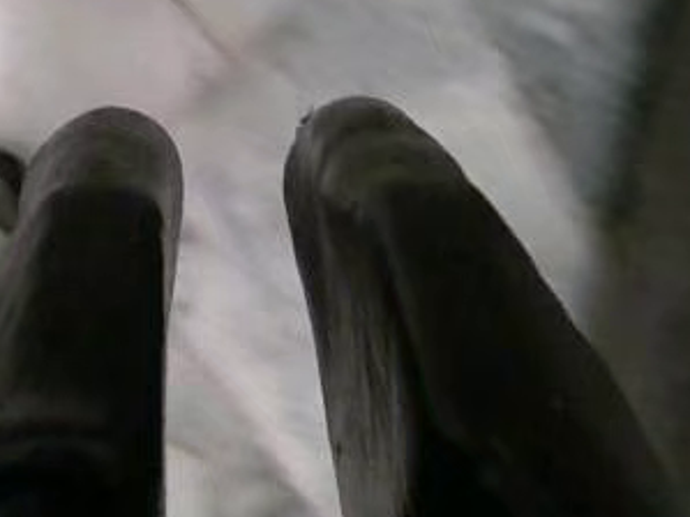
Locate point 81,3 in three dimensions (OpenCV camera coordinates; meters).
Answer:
(-0.172, -0.168, 0.592)

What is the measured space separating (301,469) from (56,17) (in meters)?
0.368

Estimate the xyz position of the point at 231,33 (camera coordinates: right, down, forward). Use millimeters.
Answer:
(-77, -152, 626)

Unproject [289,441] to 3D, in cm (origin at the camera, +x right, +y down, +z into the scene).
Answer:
(-4.2, 13.3, 69.0)

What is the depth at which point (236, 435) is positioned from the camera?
0.687m

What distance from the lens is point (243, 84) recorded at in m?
0.633

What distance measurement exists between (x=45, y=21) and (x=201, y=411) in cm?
29.6

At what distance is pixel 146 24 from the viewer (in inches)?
23.92

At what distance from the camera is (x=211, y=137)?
63.4 cm

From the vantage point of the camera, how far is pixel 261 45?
633 millimetres

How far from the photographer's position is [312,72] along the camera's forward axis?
0.647m

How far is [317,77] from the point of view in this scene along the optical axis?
649mm

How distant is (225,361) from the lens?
25.99 inches

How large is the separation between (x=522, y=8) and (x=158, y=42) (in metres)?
0.265

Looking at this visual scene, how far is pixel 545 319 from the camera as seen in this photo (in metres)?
0.072
